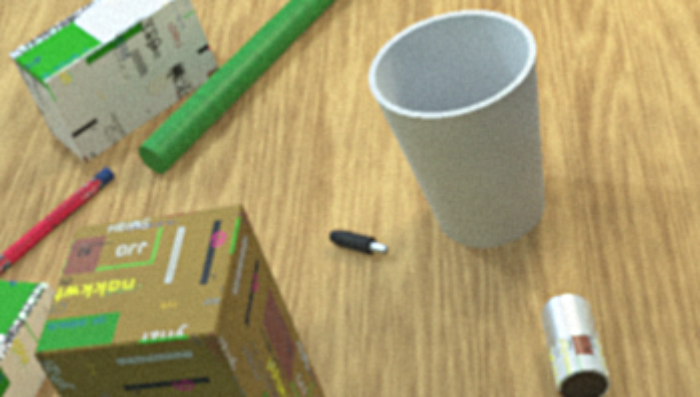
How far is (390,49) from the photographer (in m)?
0.725

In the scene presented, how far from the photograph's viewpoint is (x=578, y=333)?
0.653 metres

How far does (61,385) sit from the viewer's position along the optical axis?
0.495m

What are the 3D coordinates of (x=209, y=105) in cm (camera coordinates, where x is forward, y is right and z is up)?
(88.8, -9.7, 6.4)

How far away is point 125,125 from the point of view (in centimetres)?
91.8

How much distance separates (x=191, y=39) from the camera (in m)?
0.921

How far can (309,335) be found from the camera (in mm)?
735

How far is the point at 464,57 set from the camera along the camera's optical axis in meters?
0.744

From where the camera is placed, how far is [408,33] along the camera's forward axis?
28.72 inches

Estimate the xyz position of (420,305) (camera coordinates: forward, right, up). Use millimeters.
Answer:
(730, 39, -60)
